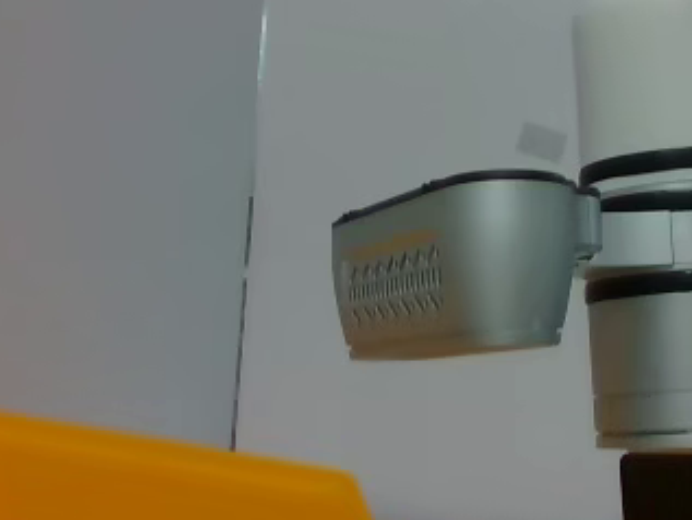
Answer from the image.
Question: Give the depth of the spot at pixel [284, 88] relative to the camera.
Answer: 89.8cm

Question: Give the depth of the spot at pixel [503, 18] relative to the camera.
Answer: 84.8cm

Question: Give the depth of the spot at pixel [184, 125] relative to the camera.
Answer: 82.3cm

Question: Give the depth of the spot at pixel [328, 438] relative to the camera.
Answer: 89.6cm

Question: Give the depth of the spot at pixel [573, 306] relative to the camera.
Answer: 83.7cm

